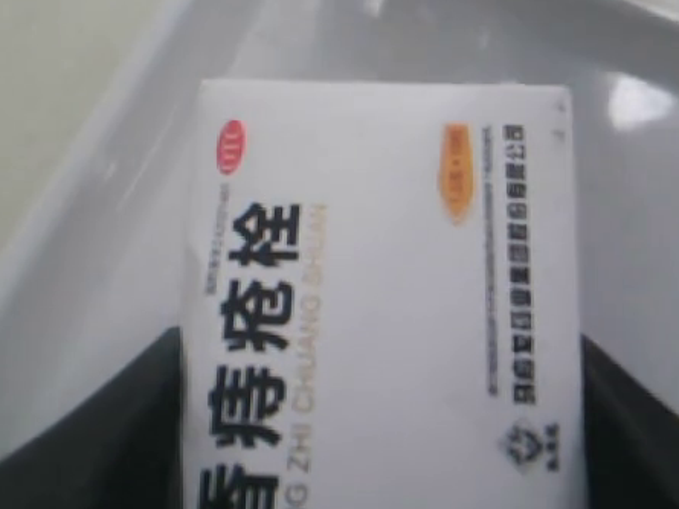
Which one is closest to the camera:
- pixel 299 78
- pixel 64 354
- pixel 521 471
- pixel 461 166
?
pixel 521 471

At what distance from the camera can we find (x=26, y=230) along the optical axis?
0.543 ft

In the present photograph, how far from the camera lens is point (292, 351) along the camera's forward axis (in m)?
0.095

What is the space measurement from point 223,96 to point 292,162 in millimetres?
14

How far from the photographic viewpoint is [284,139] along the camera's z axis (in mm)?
102

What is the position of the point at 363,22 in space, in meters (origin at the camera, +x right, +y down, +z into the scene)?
(0.007, -0.064, 0.201)

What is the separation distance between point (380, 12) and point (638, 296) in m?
0.100

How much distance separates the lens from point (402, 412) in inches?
3.61

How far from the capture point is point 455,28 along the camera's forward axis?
203 millimetres

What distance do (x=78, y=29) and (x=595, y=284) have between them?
0.144 meters

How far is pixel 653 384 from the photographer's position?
0.172m

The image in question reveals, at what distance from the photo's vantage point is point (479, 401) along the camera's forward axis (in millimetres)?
92

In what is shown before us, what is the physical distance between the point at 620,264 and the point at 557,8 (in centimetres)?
7.7

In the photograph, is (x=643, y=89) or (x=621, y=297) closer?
(x=621, y=297)

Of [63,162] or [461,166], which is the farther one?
[63,162]

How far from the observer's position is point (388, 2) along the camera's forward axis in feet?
0.670

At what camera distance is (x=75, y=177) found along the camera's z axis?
0.171 metres

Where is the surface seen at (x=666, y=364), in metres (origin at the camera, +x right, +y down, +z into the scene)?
(0.075, 0.025, 0.174)

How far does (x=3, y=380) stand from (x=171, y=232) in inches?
1.74

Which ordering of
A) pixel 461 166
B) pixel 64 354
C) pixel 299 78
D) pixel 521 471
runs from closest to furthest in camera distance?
pixel 521 471 → pixel 461 166 → pixel 64 354 → pixel 299 78

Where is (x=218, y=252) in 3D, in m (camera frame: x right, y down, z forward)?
(-0.016, 0.000, 0.099)

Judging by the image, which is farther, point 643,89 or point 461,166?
point 643,89
